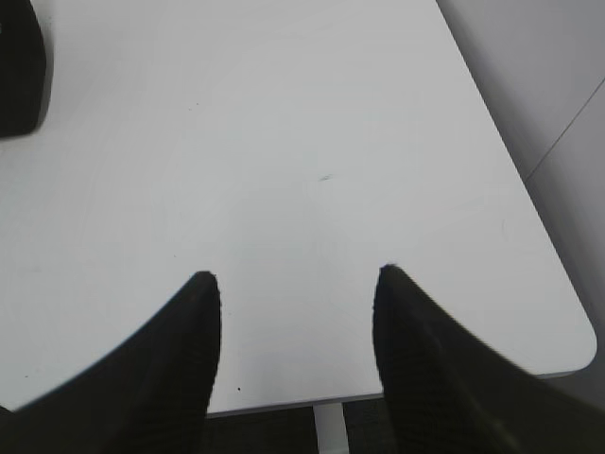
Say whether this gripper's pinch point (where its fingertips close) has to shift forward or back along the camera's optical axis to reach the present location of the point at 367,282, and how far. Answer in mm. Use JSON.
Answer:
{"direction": "forward", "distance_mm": 222}

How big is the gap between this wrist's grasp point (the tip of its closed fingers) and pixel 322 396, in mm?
203

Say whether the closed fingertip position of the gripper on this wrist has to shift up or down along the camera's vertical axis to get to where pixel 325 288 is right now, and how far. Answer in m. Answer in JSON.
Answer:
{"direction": "down", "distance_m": 0.032}

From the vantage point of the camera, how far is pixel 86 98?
1.426 ft

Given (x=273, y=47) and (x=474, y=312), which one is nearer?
(x=474, y=312)

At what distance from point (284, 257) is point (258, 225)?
35 millimetres

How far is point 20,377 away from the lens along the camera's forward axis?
0.987 ft

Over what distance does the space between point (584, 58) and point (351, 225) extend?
0.22 meters

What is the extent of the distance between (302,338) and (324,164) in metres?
0.15

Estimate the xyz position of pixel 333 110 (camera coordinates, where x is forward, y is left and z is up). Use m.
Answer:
(0.437, -0.027, 0.094)

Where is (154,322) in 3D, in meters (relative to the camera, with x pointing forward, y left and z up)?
(0.091, 0.029, -0.022)

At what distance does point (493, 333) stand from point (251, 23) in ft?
1.26

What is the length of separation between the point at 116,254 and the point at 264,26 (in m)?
0.29

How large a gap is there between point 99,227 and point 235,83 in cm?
18.7

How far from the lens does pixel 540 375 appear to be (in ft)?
1.01

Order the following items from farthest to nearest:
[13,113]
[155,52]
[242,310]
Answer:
[155,52] > [13,113] > [242,310]

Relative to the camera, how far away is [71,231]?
36.0 centimetres

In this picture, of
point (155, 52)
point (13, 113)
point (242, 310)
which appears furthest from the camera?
point (155, 52)

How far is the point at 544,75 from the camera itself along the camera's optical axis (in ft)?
1.33

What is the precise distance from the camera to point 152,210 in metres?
0.37

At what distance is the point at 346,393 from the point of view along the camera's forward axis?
30.1cm

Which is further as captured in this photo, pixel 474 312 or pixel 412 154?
pixel 412 154

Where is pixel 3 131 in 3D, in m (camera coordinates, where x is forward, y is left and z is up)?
(0.401, 0.259, 0.067)

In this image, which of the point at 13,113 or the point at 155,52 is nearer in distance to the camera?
the point at 13,113

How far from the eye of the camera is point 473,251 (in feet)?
1.18

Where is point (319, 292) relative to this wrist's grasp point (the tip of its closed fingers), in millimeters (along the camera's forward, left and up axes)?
(217, -12, -35)

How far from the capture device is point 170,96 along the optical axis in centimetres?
44.0
